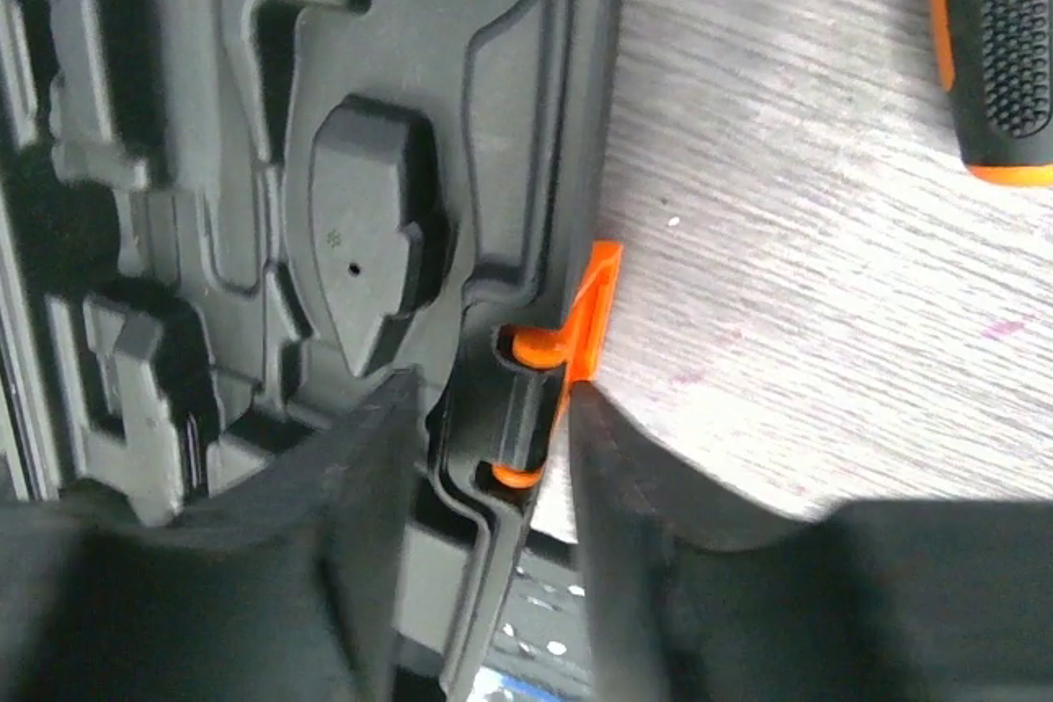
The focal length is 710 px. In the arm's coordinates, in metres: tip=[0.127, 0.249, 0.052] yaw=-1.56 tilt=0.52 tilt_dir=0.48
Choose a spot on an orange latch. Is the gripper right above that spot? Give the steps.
Orange latch: at (546, 350)
Where the gripper would land: (490, 392)
Offset right in the picture ~ 0.014 m
Offset up in the picture ~ 0.019 m
Picture right, in the arm's axes = (cos(yaw), sin(yaw)) = (cos(-1.56), sin(-1.56)) = (0.011, -1.000)
Picture up, in the arm's axes = (-sin(yaw), cos(yaw)) = (1.000, 0.011)
Move = offset right * picture right + offset up * picture up = 0.014 * (0.011, -1.000) + 0.019 * (1.000, 0.011) = (0.019, -0.014) m
Goal = tip + move = (0.127, 0.249) + (0.019, -0.014) = (0.146, 0.235) m
Distance to move = sqrt(0.019**2 + (-0.014)**2) = 0.024 m
Lined up (within 0.02 m)? 0.024 >= 0.02, so no
